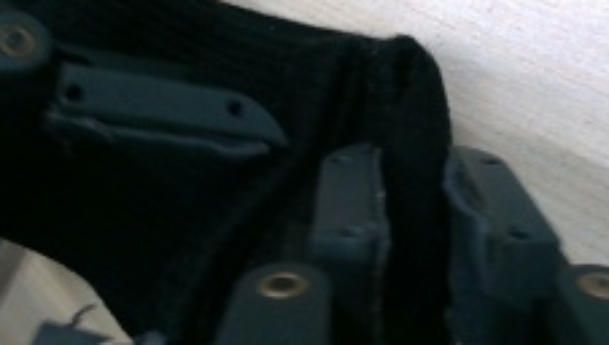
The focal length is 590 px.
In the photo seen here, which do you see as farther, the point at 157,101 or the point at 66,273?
the point at 66,273

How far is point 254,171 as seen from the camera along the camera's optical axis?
0.107 metres

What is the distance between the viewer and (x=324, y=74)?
10.4cm

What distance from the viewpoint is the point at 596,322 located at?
2.25 inches

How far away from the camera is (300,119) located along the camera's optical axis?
0.104 m

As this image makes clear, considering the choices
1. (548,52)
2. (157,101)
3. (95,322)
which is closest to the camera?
(157,101)

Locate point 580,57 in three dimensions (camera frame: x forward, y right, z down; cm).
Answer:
(11.9, 5.9, -2.4)

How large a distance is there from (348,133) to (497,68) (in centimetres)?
4.5

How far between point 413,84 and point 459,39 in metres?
0.041

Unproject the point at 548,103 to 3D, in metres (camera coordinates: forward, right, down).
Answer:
(0.121, 0.052, -0.015)

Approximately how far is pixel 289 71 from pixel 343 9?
5.2cm

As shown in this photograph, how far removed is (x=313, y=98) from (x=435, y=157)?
24 millimetres

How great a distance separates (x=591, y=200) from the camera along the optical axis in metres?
0.113

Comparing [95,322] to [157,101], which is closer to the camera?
[157,101]

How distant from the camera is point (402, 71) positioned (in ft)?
0.331

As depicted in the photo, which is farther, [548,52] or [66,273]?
[66,273]

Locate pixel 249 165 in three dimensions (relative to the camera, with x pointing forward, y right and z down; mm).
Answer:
(107, -10, -1)

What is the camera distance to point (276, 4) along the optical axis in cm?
16.2

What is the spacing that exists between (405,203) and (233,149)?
31 mm

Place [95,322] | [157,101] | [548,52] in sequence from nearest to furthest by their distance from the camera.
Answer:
[157,101]
[548,52]
[95,322]

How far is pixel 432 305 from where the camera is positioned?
95 millimetres

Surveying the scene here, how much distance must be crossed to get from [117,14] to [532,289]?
10.6 cm

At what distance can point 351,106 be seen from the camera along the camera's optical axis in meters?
0.104
